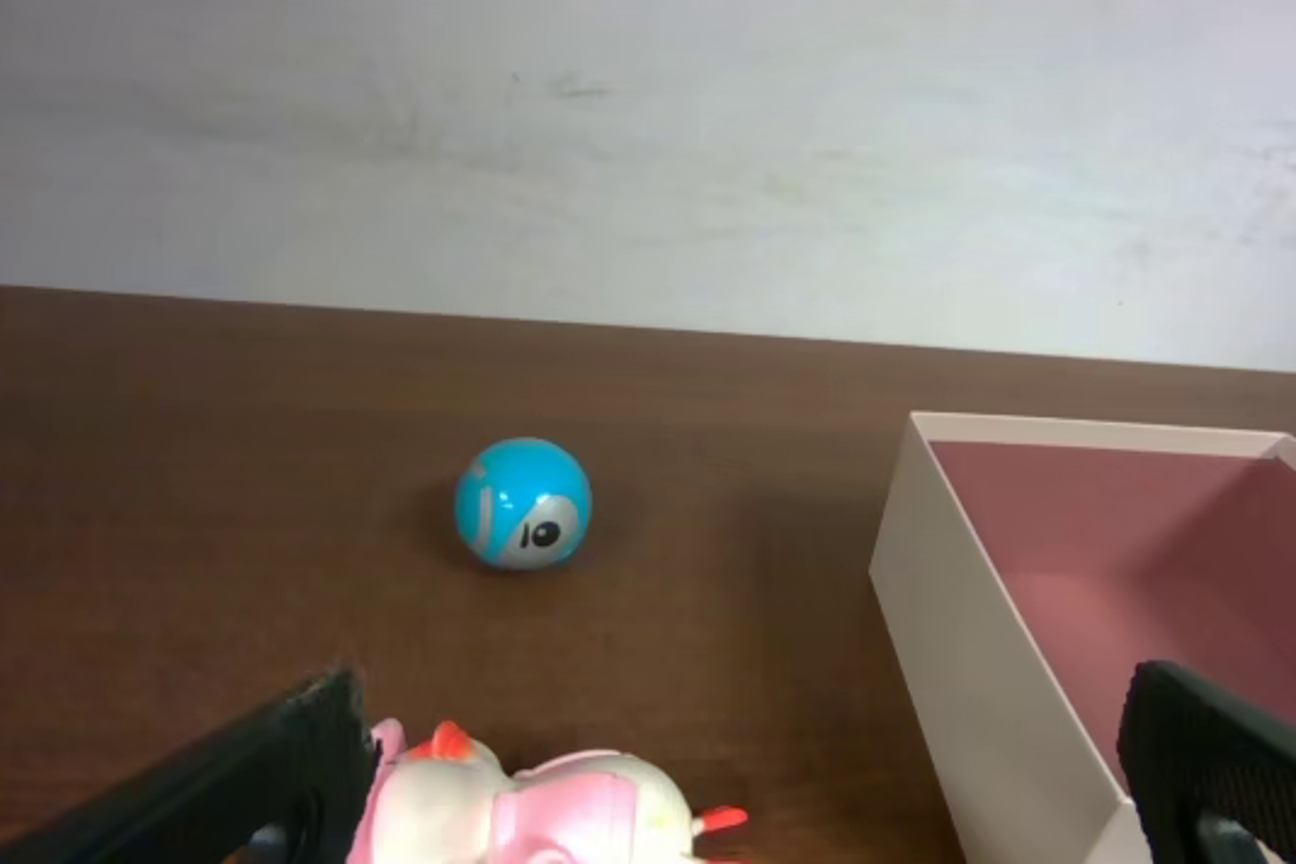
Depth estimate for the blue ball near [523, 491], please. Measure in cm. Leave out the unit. 33.2
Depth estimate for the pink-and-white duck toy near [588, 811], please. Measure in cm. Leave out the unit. 21.0
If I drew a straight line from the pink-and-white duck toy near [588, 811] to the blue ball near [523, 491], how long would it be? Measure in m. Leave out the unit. 0.154
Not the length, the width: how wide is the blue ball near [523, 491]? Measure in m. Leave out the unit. 0.056
